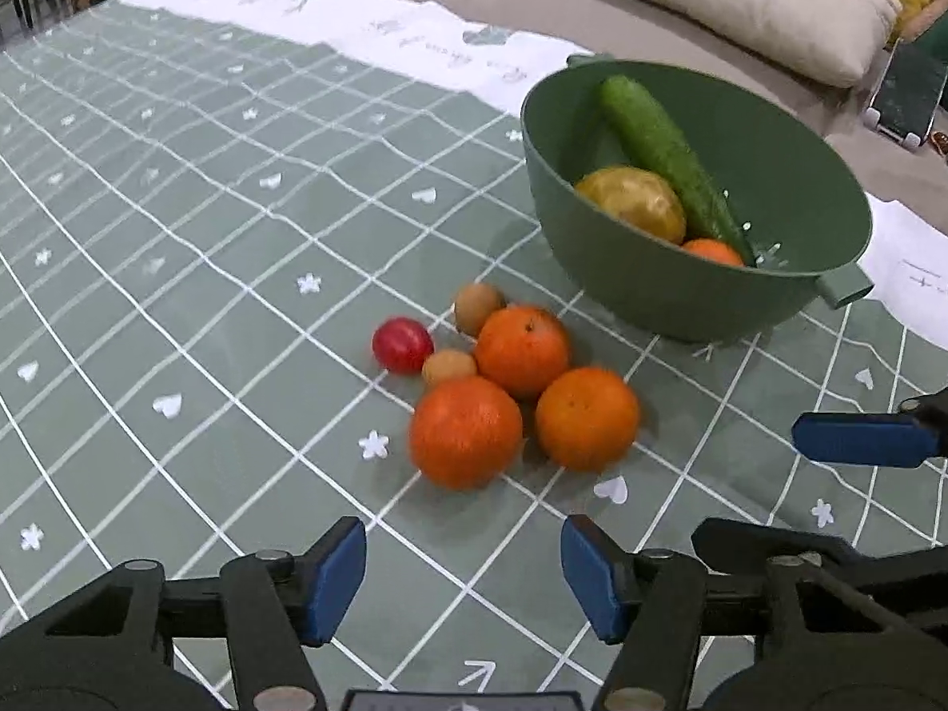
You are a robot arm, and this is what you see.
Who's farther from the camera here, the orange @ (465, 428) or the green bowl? The green bowl.
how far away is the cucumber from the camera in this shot About 30.4 centimetres.
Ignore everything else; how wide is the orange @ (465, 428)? About 4.5 centimetres.
